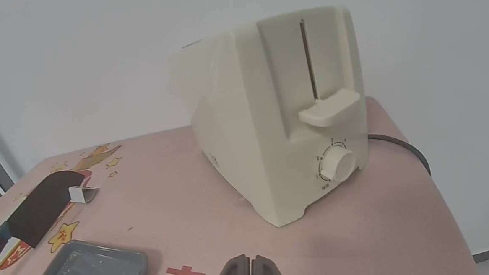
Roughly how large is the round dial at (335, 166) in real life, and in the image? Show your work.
True size ≈ 2.8 cm
Edge pixels: (328, 179), (346, 148)
Apparent size = √((346 − 328)² + (179 − 148)²) = 36 px
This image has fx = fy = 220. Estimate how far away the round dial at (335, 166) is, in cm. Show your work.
Distance = focal length × true size ÷ apparent size = 220 × 2.8 ÷ 36 = 17.1 cm
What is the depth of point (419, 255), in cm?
12.2
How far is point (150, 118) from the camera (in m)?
0.47
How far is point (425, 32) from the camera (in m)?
0.28
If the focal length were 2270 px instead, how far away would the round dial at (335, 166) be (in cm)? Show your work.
Distance = focal length × true size ÷ apparent size = 2270 × 2.8 ÷ 36 = 176.6 cm
